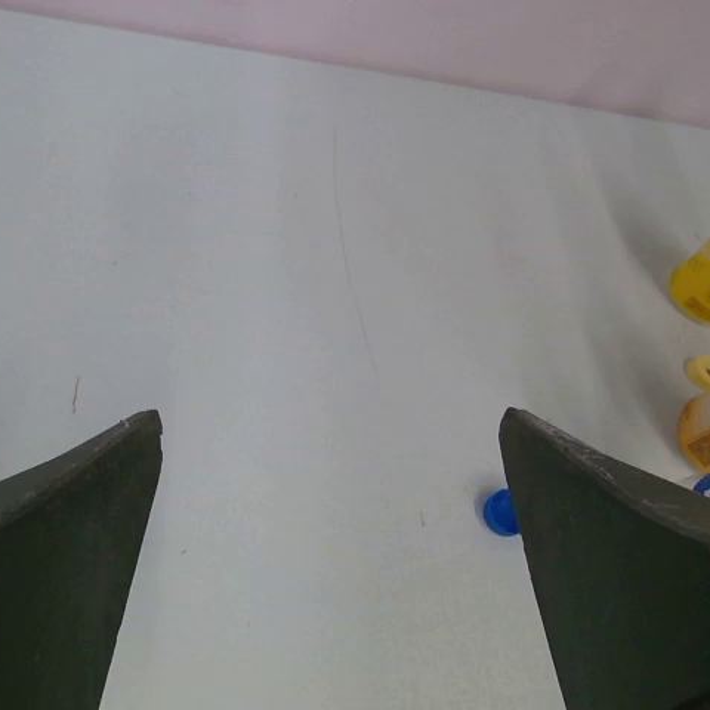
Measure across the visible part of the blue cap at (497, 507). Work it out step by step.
Actual span ≈ 2.7 cm
Edge pixels: (494, 493), (504, 535)
Span in the image = sqrt((504 - 494)^2 + (535 - 493)^2) = 43 px
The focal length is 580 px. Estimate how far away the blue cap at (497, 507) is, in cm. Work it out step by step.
Depth = focal length * actual span / span in the image = 580 * 2.7 / 43 = 36.4 cm
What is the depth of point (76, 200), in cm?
44.6
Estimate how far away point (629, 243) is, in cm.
55.6
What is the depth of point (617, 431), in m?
0.447
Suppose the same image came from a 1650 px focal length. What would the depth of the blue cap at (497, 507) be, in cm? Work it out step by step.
Depth = focal length * actual span / span in the image = 1650 * 2.7 / 43 = 103.6 cm
